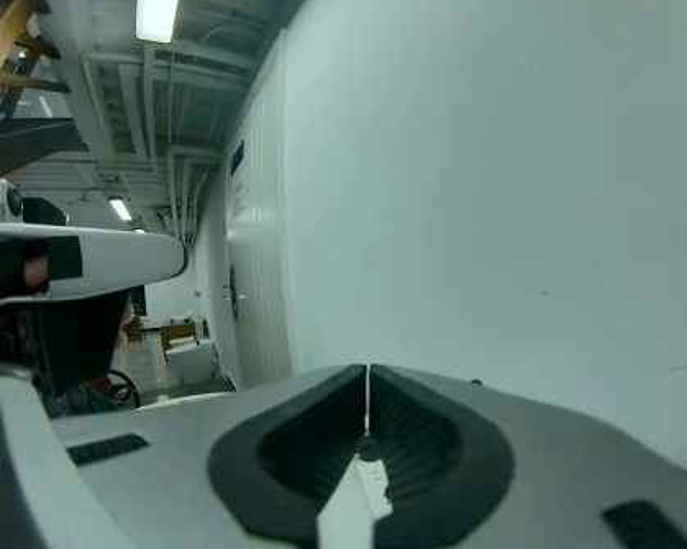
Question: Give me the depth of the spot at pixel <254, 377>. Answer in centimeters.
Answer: 124.5

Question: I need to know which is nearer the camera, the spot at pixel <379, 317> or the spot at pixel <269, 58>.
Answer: spot at pixel <379, 317>

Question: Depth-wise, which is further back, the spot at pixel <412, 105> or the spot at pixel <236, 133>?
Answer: spot at pixel <236, 133>

